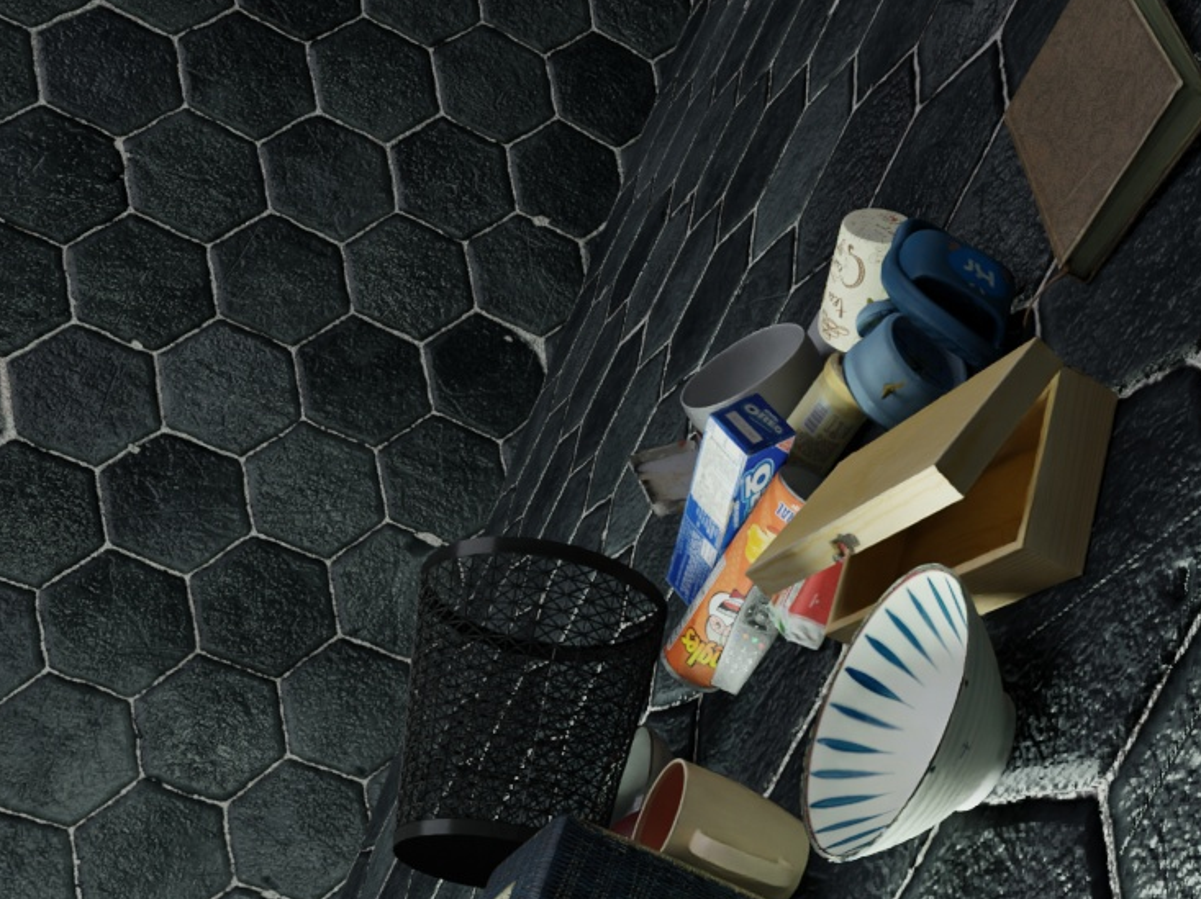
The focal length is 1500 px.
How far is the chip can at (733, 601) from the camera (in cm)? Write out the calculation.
Edges: (819, 477), (690, 684)
Actual span across the line of sight ≈ 20.7 cm
Apparent span = √((819 - 690)² + (684 - 477)²) = 244 px
Distance = focal length × actual span / apparent span = 1500 × 20.7 / 244 = 127.3 cm
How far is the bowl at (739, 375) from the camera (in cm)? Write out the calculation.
Edges: (689, 424), (815, 345)
Actual span across the line of sight ≈ 13.5 cm
Apparent span = √((815 - 689)² + (424 - 345)²) = 149 px
Distance = focal length × actual span / apparent span = 1500 × 13.5 / 149 = 135.9 cm
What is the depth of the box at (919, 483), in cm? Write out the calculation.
Edges: (766, 593), (1098, 382)
Actual span across the line of sight ≈ 25.0 cm
Apparent span = √((1098 - 766)² + (593 - 382)²) = 393 px
Distance = focal length × actual span / apparent span = 1500 × 25.0 / 393 = 95.4 cm
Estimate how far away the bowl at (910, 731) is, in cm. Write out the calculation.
Edges: (910, 574), (910, 840)
Actual span across the line of sight ≈ 15.2 cm
Apparent span = 840 - 574 = 266 px
Distance = focal length × actual span / apparent span = 1500 × 15.2 / 266 = 85.7 cm
